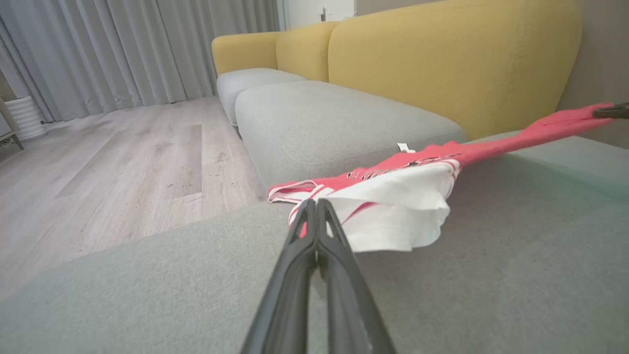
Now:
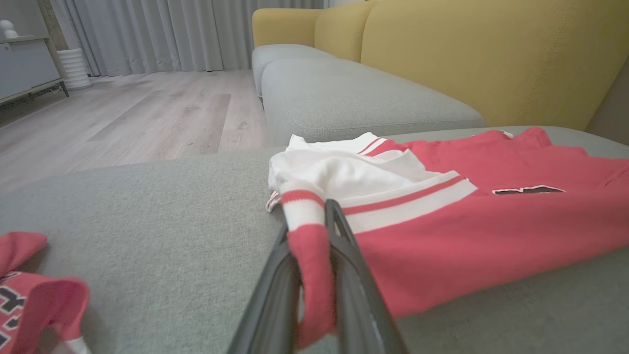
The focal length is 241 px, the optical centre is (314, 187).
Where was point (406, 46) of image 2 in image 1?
[373, 64]
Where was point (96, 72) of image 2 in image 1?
[49, 118]
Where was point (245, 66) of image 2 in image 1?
[210, 93]
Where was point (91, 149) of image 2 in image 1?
[61, 206]
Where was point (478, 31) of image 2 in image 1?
[443, 48]
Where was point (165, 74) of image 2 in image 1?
[126, 112]
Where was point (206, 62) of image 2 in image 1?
[167, 93]
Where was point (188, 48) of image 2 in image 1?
[147, 82]
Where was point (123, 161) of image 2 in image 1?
[100, 215]
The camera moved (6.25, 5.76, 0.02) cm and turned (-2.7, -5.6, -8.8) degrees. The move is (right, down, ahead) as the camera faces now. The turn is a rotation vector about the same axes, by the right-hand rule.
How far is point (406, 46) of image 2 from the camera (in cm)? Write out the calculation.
Match in image 1: (373, 64)
Lens distortion: small
Without the rotation = (373, 64) rotated by (2.7, 5.6, 8.8) degrees = (421, 58)
Shift in x = 421 - 406 = 15 px
Pixels from centre = 421 - 314 = 107 px
Depth = (focal length * move right - pixels from centre * move ahead) / shift = (241 * 6.25 - 107 * 0.02) / 15 = (1506.25 - 2.14) / 15 = 1504.11 / 15 = 100.3 cm
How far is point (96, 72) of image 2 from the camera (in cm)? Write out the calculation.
Match in image 1: (49, 118)
Lens distortion: too large to triangulate
Estimated depth: about 278.0 cm
